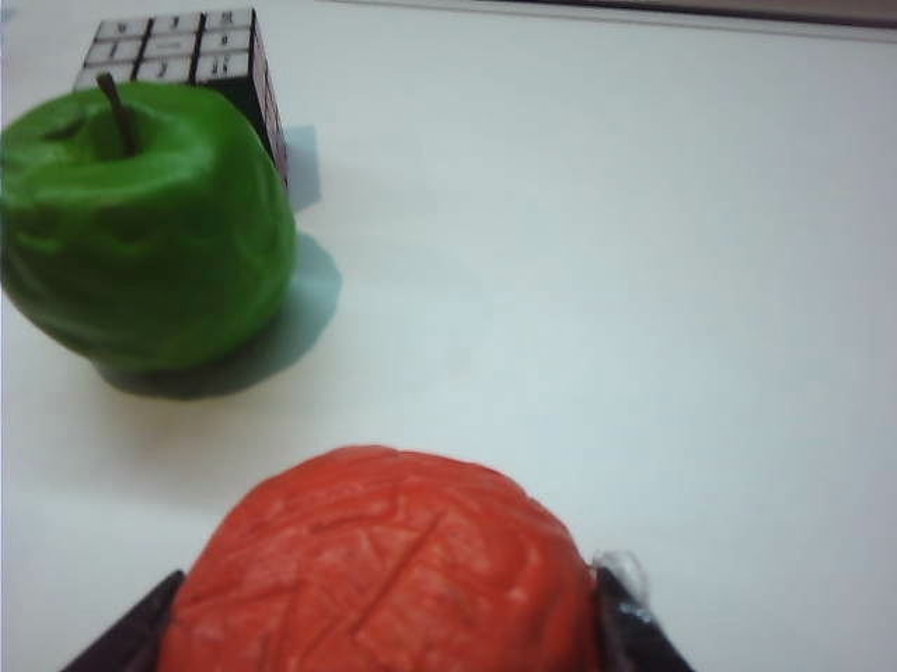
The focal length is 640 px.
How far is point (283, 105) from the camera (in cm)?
30.9
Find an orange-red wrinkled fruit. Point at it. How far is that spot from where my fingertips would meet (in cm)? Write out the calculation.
Where the fingertips would meet: pixel (397, 581), depth ≈ 9.6 cm
Orange-red wrinkled fruit: pixel (374, 559), depth ≈ 7.9 cm
Forward = object depth - fingertip depth = 7.9 - 9.6 = -1.7 cm
Right of the fingertips ≈ -0.1 cm
Down from the fingertips ≈ -0.9 cm
Straight-line distance = √(forward² + right² + down²) = √((-1.7)² + (-0.1)² + (-0.9)²) = 1.9 cm
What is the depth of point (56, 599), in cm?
15.4
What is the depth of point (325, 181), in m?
0.267
